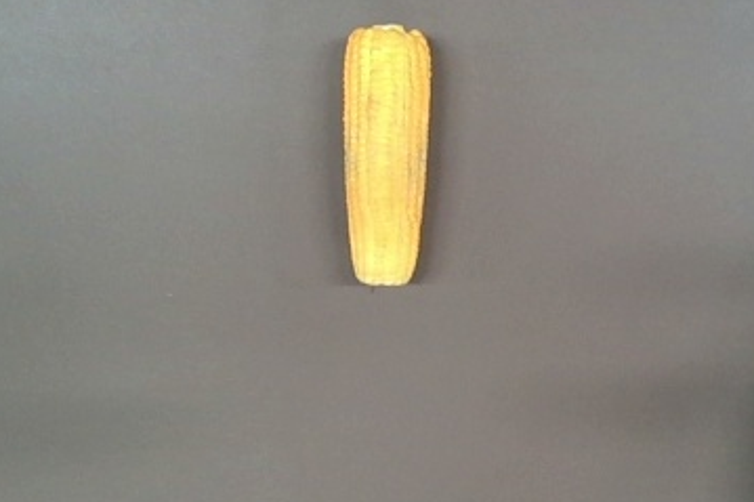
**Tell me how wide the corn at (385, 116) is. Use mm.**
47mm

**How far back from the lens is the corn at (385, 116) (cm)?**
46.9cm

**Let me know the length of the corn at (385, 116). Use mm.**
152mm

